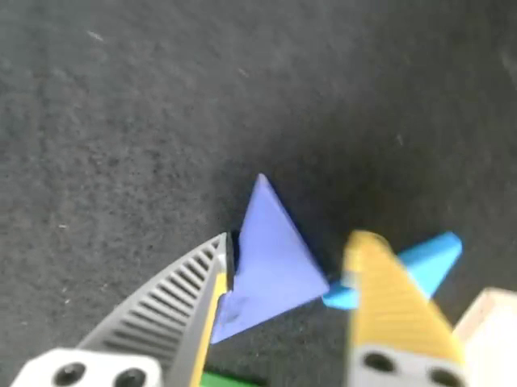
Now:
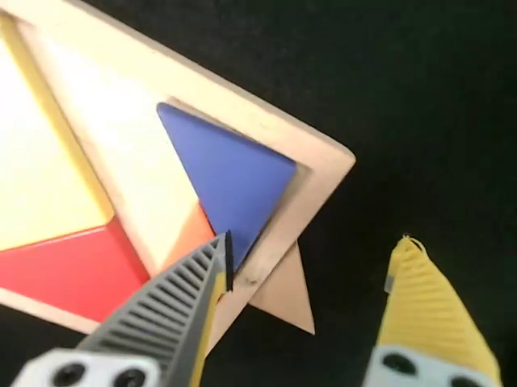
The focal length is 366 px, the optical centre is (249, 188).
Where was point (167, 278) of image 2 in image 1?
on the gripper
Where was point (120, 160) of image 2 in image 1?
out of view
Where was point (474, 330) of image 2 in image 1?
on the gripper
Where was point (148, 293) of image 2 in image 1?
on the gripper
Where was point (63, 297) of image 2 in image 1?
out of view
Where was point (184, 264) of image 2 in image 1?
on the gripper
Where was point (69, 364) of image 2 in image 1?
on the gripper
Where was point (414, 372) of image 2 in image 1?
on the gripper
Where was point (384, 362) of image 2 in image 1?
on the gripper
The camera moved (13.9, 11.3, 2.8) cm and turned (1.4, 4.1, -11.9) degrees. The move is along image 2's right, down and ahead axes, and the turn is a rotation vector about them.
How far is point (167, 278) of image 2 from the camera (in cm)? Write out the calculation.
Match in image 1: it moves with the camera, so can't triangulate
Estimated depth ~ 10.3 cm
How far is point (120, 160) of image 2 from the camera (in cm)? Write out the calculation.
Match in image 1: out of view, so can't triangulate
Estimated depth ~ 12.4 cm
